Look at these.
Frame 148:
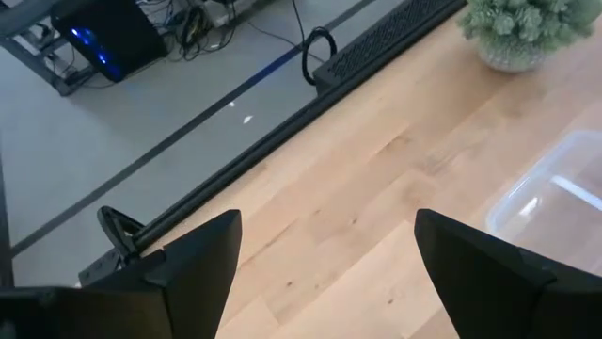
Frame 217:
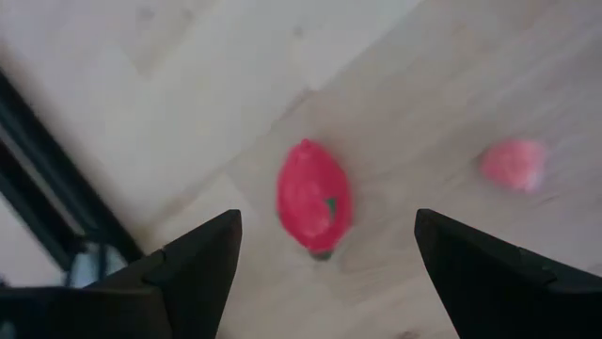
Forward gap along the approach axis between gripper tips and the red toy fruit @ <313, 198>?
roughly 6.9cm
